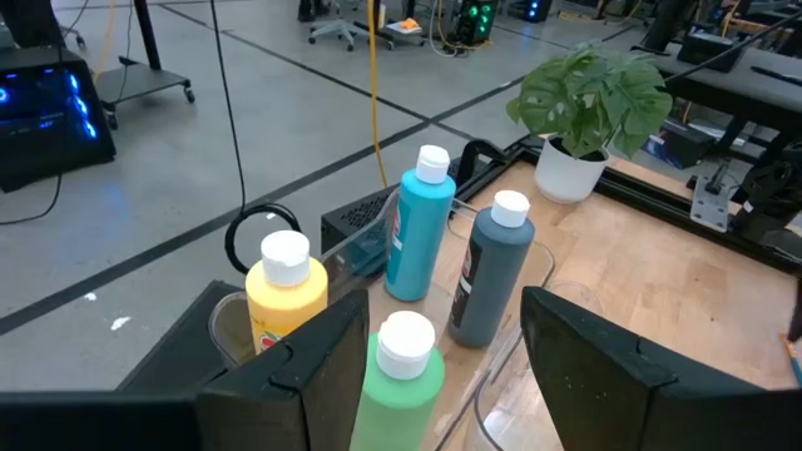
Do you know how wide the white cap at x=407, y=330 is?
=> approximately 2.7 cm
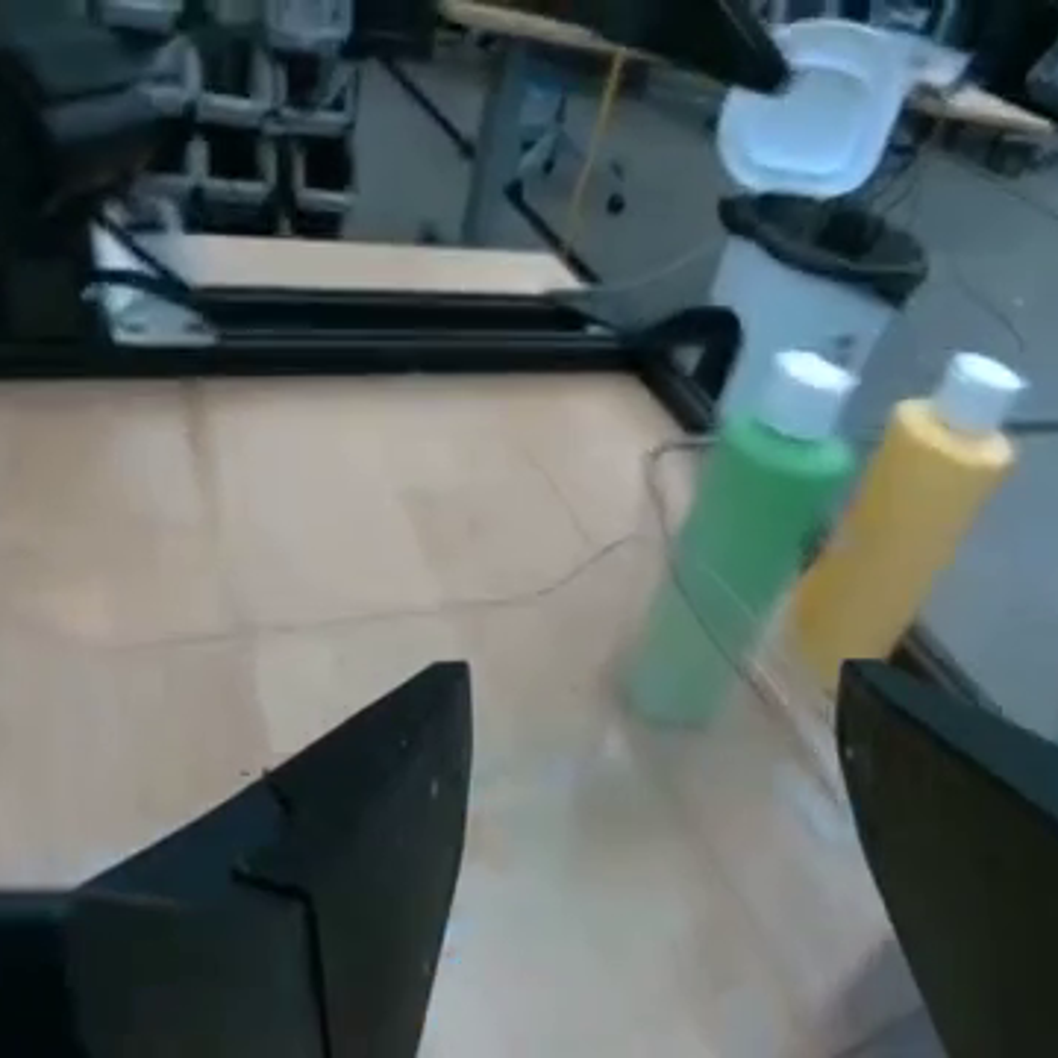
Do you know how wide the green bottle at x=780, y=465 is?
=> approximately 4.6 cm
